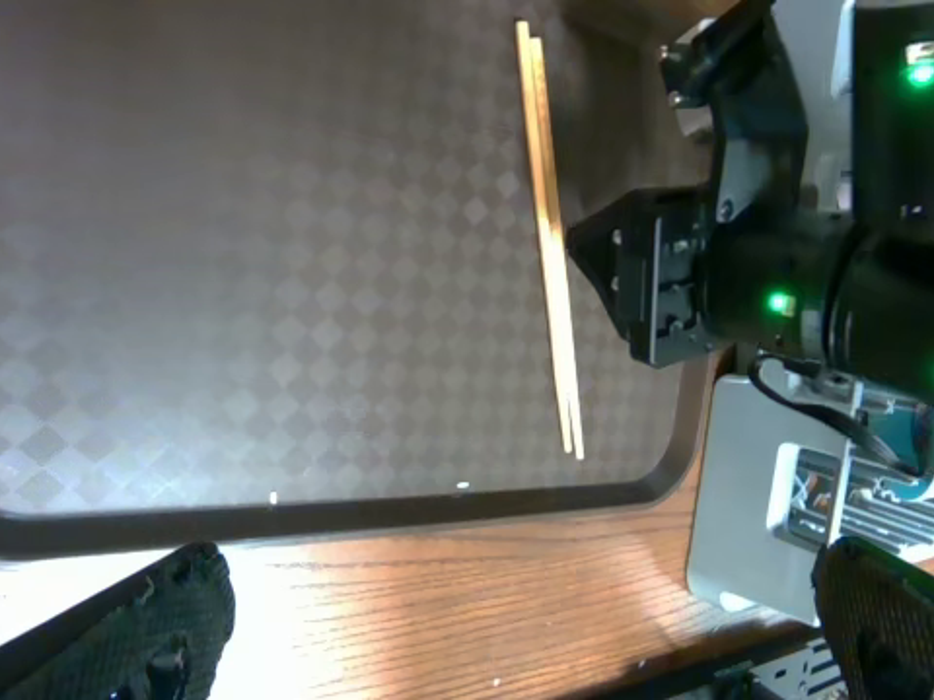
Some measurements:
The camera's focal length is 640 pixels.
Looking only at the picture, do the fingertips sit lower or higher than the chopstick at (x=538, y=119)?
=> Lower.
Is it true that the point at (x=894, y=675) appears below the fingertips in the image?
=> Yes.
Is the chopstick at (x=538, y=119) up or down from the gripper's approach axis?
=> Up.
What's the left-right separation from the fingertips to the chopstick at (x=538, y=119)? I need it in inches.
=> 0.4in to the right.
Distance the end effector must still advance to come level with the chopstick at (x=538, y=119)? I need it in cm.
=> ~29.5cm.
